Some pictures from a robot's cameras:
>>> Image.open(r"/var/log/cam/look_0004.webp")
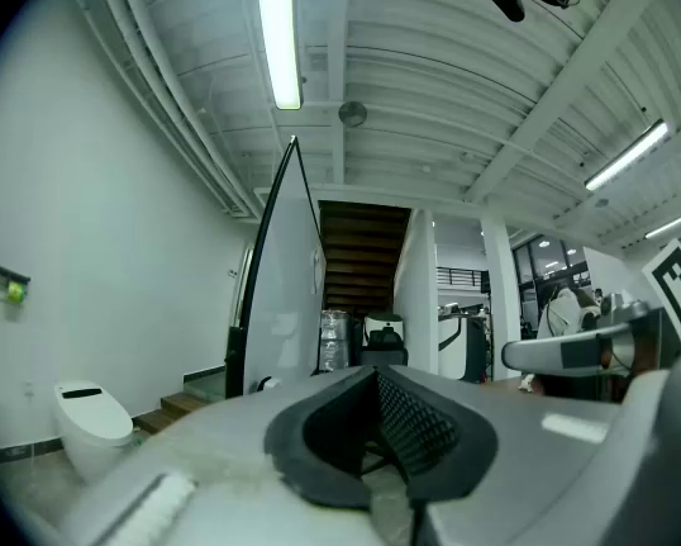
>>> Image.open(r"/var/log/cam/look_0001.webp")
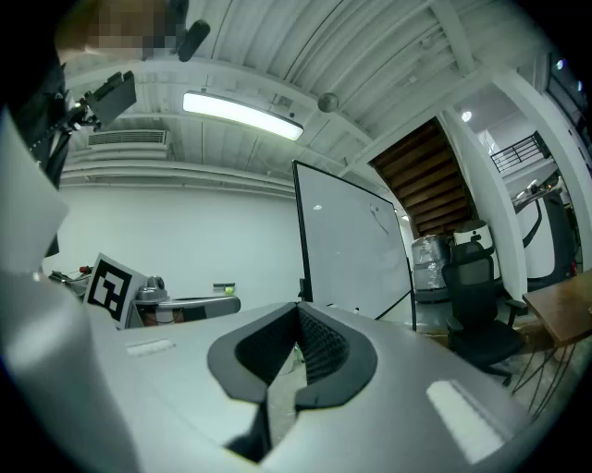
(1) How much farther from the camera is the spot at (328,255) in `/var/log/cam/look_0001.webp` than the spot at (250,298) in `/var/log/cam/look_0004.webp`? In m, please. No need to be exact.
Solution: 0.2 m
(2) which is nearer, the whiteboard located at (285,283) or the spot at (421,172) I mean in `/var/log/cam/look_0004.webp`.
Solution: the whiteboard located at (285,283)
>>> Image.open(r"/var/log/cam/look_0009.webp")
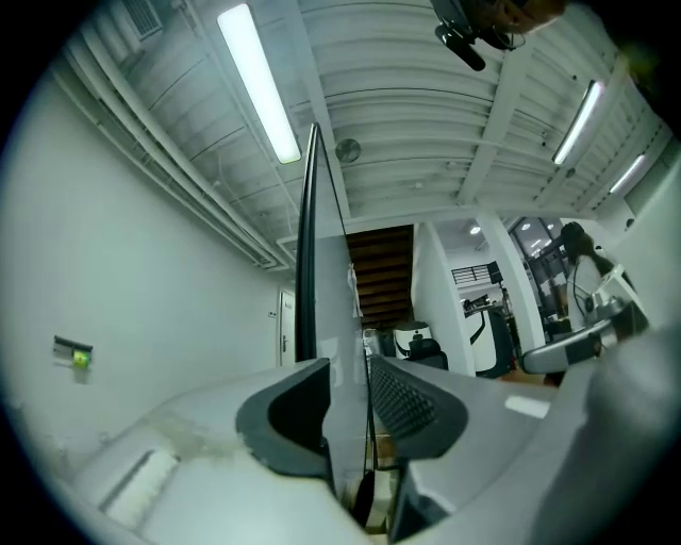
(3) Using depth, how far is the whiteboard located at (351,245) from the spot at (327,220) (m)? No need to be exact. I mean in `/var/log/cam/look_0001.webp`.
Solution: 0.2 m
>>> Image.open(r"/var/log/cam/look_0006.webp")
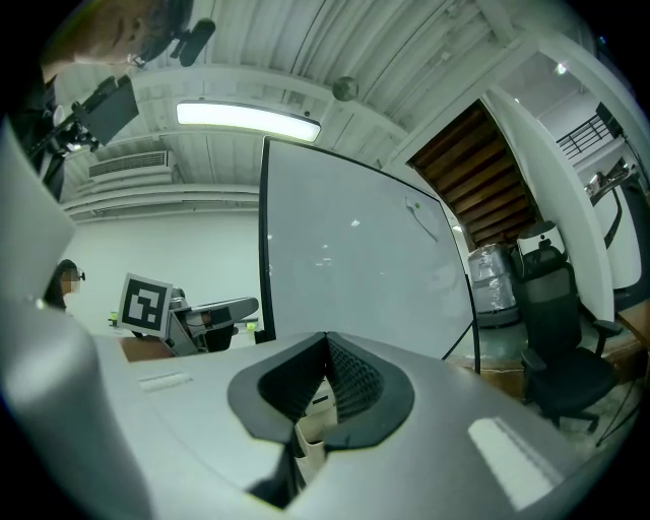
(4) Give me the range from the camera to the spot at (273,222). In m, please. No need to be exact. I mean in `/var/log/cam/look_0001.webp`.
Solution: 2.5 m
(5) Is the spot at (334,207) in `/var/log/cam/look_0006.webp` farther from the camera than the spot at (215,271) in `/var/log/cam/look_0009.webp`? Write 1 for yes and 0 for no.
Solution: 0
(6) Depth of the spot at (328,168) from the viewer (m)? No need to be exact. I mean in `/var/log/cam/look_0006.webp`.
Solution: 0.5 m
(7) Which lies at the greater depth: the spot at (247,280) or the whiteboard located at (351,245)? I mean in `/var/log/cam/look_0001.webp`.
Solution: the spot at (247,280)
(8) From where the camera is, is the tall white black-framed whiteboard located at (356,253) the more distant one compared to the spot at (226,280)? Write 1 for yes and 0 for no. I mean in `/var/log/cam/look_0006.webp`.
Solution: 0
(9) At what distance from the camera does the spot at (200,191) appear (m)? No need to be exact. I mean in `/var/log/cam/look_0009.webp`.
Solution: 1.2 m
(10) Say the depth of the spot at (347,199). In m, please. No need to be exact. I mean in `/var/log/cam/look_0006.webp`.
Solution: 0.5 m
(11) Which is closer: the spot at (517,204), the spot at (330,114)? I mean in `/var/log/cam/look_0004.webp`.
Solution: the spot at (330,114)
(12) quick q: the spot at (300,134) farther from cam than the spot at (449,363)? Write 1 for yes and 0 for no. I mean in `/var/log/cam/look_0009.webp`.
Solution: 0
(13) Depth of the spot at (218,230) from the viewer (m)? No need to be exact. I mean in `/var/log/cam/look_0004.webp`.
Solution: 2.4 m
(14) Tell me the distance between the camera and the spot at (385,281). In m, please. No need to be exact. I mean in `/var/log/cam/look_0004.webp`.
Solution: 3.3 m
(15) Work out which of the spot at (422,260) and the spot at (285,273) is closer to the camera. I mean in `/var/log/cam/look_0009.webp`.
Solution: the spot at (422,260)
